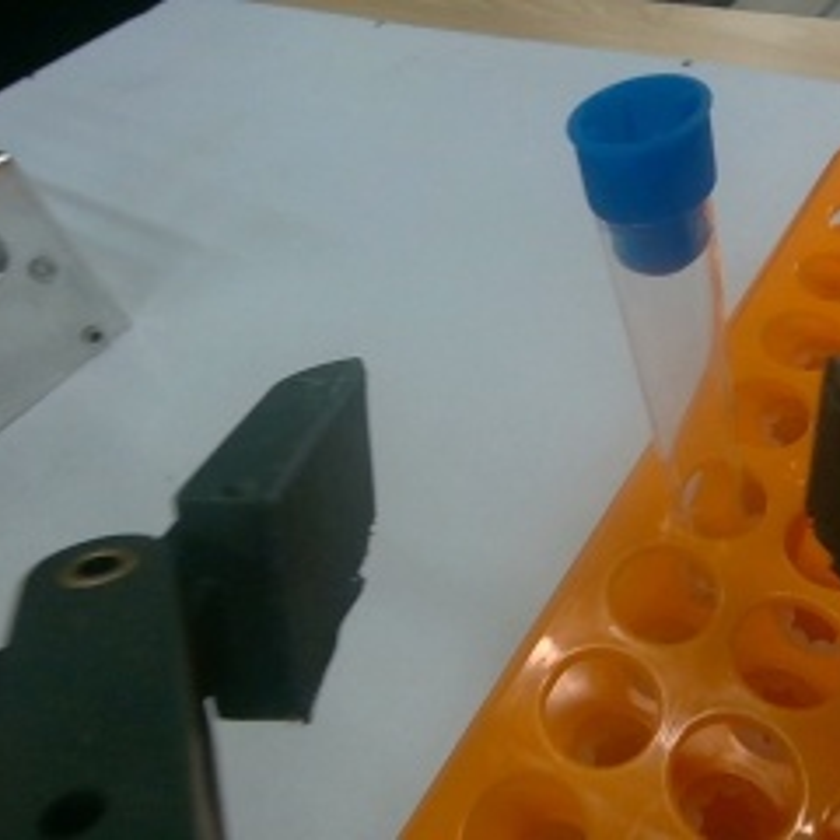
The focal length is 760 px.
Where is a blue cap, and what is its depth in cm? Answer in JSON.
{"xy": [638, 127], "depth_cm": 8.8}
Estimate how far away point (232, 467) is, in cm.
7.5
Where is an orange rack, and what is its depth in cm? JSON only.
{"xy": [705, 708], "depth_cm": 11.8}
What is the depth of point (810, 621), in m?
0.13
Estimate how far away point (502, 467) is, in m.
0.22
